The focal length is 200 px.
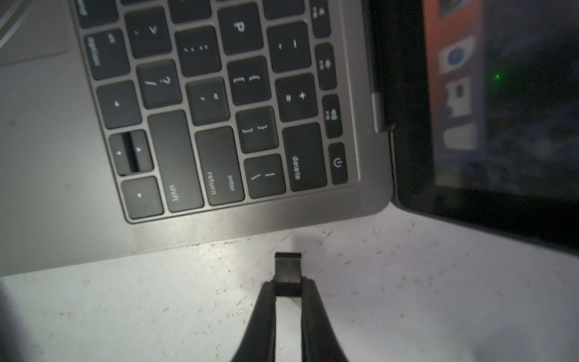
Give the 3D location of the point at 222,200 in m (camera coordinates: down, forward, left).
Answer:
(0.010, 0.092, 0.029)

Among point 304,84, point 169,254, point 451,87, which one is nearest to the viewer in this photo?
point 451,87

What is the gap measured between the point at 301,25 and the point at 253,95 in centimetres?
3.2

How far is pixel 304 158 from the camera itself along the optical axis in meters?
0.089

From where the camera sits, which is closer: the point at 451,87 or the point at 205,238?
the point at 451,87

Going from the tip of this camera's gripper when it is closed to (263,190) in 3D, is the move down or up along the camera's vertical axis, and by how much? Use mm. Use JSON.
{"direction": "up", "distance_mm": 45}

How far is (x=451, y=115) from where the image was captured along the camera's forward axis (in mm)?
66

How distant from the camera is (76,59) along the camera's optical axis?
85 millimetres

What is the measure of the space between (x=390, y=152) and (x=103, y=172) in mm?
128

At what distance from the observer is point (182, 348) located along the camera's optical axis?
11.2 centimetres

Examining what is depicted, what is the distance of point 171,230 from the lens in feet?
0.310

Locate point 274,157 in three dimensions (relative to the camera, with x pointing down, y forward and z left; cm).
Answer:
(-0.8, 8.9, 0.5)

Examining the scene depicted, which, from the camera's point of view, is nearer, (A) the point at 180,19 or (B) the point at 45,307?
(A) the point at 180,19

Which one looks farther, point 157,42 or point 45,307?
point 45,307

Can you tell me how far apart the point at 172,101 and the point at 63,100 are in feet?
0.157

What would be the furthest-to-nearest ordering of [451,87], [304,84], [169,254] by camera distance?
[169,254]
[304,84]
[451,87]

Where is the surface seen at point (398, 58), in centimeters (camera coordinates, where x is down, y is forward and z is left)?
(-4.3, 7.9, -4.4)

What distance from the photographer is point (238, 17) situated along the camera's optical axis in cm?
8.2

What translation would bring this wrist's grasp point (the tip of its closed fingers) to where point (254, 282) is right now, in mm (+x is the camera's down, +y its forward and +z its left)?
(1, 12, 17)

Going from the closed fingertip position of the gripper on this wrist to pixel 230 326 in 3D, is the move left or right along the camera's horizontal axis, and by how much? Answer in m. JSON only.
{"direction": "left", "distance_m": 0.031}

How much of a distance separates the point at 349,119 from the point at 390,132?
0.061 feet

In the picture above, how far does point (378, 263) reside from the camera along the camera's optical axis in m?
0.105

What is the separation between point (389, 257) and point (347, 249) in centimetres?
2.2

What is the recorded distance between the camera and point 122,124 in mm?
89

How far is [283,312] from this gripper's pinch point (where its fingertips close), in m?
0.022

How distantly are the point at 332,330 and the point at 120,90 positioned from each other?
0.119 m

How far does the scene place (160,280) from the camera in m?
0.107
